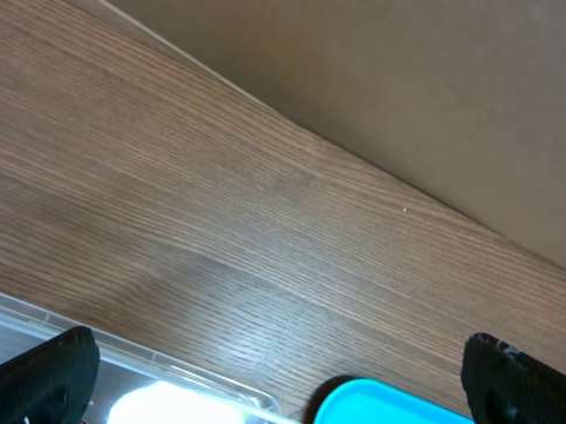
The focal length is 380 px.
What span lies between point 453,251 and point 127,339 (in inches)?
13.58

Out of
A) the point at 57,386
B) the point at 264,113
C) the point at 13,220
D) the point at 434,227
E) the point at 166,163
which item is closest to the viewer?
the point at 57,386

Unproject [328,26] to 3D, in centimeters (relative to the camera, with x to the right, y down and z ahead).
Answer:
(3.5, -14.4, 29.7)

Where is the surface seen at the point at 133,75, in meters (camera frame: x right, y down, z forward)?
(-0.144, -0.131, 0.368)

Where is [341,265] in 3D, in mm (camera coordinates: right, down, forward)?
(58, 54, 383)

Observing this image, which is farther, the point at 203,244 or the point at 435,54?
the point at 203,244

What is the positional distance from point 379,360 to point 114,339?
24.0 cm

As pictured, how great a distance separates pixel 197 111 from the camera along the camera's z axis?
0.38 m

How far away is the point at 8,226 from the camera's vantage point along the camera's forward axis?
0.30 m

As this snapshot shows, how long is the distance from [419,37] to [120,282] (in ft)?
0.98

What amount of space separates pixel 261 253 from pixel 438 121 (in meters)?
0.20

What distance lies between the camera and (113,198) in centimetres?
33.3

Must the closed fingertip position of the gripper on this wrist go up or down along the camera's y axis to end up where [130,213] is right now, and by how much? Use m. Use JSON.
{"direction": "up", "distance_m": 0.032}

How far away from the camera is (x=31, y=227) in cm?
30.7

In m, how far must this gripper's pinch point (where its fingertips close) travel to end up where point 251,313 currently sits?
0.26

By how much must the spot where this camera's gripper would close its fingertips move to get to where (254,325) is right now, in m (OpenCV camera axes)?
(-0.024, 0.068, 0.246)

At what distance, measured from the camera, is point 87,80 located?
35.3 centimetres

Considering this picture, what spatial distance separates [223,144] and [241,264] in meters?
0.12

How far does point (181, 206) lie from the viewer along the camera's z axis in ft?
1.15

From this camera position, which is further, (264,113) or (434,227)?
(434,227)

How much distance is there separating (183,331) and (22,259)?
0.455ft

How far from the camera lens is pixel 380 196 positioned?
1.376 feet

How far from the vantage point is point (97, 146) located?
34.0 cm

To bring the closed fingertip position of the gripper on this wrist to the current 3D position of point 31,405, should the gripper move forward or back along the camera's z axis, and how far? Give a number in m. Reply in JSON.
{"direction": "back", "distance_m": 0.024}

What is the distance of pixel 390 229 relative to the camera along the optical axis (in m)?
0.41

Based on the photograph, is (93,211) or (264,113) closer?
(93,211)

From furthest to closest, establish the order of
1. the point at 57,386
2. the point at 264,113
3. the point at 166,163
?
1. the point at 264,113
2. the point at 166,163
3. the point at 57,386
